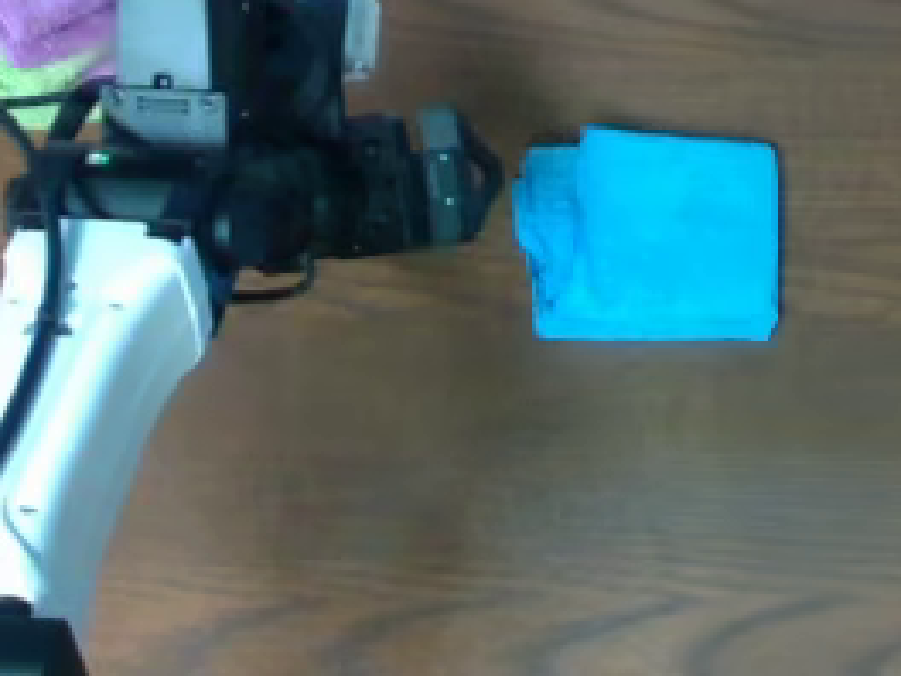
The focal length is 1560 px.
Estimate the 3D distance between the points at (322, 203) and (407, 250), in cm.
4.8
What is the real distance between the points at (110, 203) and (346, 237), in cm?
18.4
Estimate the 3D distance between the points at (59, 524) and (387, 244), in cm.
29.1
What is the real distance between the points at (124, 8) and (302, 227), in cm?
12.6
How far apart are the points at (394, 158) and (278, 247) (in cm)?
7.0
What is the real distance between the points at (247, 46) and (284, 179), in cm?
6.3
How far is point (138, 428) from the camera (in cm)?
54.3
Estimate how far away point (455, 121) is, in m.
0.741
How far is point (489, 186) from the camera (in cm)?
79.7
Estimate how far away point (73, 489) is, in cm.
48.8
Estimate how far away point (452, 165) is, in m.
0.739
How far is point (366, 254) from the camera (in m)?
0.744
